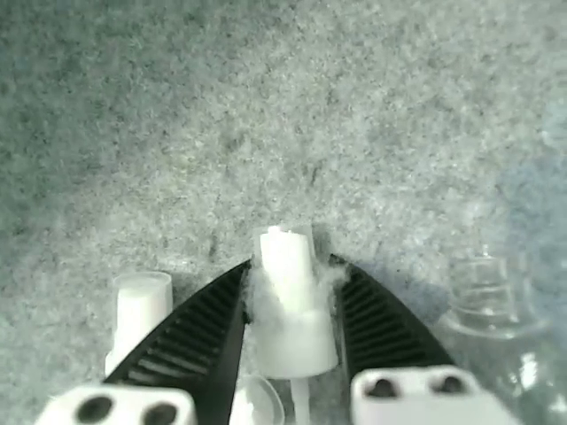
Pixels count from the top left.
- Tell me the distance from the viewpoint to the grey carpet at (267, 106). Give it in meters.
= 0.125
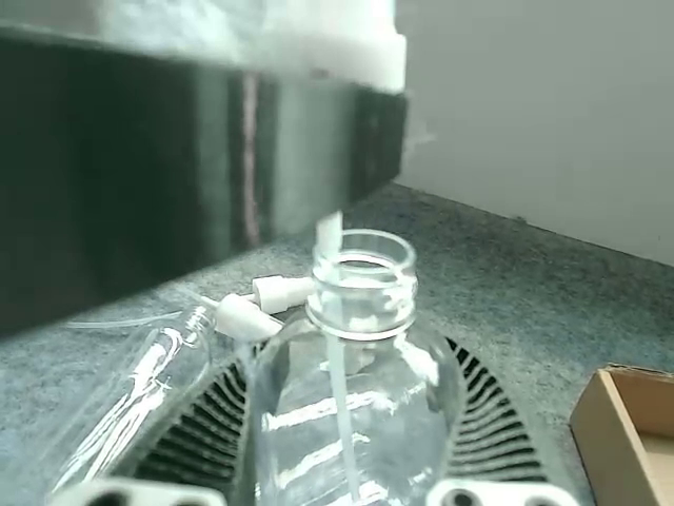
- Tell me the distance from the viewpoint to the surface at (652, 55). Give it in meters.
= 0.343
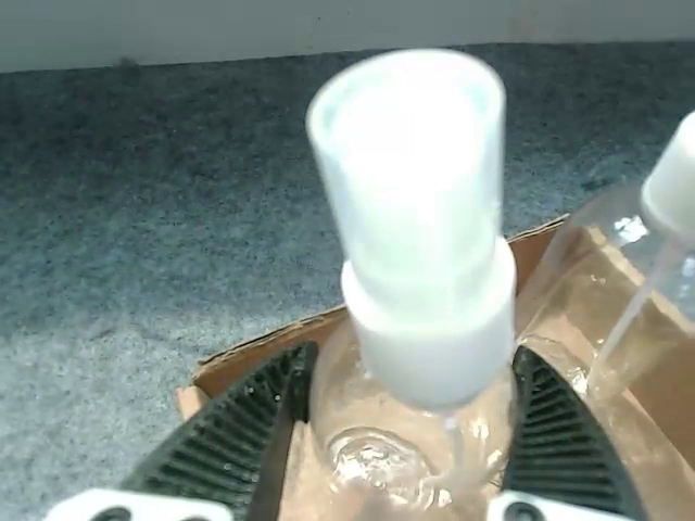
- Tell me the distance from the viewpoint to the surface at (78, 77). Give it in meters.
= 0.277
